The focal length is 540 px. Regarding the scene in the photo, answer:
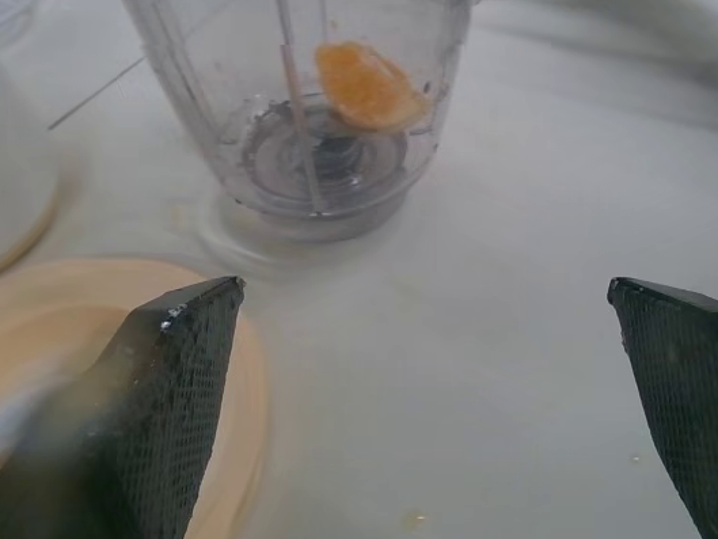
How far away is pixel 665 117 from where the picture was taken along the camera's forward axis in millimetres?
279

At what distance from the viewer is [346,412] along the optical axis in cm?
18.0

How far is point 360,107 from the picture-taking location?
0.231 m

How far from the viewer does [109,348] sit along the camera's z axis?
67mm

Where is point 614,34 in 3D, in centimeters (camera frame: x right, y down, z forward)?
(16.7, -15.4, 33.7)

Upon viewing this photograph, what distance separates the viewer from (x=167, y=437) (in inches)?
2.61

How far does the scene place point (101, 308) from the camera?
0.652ft

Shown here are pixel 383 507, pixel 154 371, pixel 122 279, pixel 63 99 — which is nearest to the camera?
pixel 154 371

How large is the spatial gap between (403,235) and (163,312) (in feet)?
0.540

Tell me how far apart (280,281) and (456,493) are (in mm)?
105

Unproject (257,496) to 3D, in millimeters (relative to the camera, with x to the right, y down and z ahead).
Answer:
(-31, 69, 164)

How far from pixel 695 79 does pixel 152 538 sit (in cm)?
35.6

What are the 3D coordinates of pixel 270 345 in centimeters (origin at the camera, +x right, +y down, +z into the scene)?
(-3.2, 2.8, 20.0)

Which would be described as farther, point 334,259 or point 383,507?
point 334,259

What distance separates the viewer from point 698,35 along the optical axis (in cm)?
33.3

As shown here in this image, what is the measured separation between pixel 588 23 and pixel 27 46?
0.381 m

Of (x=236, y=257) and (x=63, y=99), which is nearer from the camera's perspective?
(x=236, y=257)

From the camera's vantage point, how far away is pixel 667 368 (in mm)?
81

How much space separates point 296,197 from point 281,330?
0.204 ft

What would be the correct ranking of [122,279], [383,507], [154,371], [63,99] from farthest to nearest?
1. [63,99]
2. [122,279]
3. [383,507]
4. [154,371]

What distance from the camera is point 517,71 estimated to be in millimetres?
311

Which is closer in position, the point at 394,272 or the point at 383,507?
the point at 383,507

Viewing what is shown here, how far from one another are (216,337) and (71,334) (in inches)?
5.26
